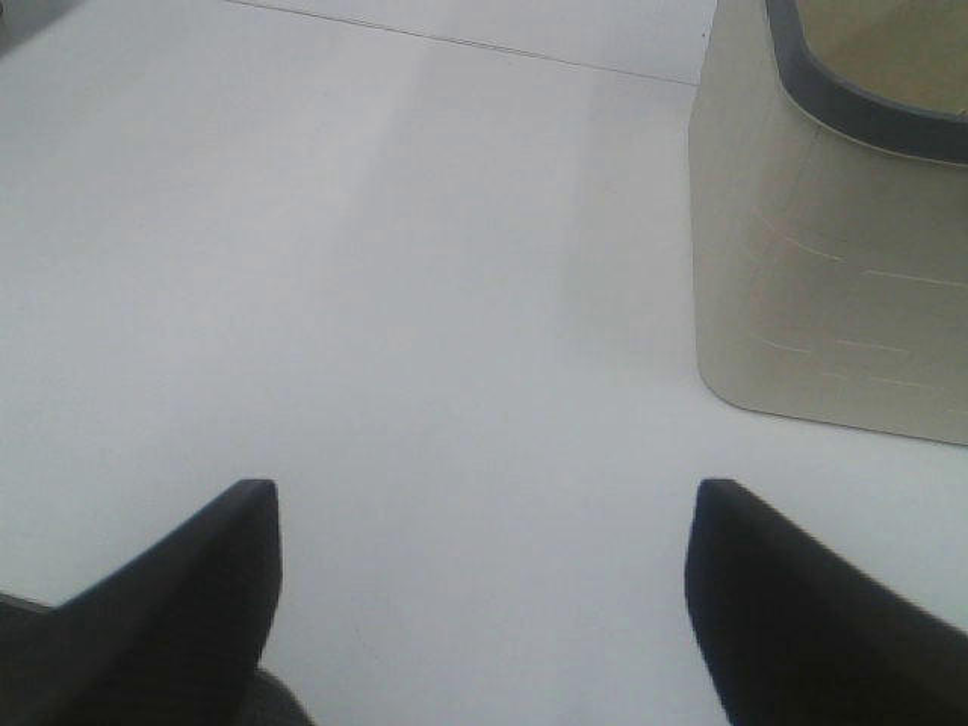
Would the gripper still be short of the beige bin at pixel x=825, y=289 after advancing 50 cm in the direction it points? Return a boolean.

false

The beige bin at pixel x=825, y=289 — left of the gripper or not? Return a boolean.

false

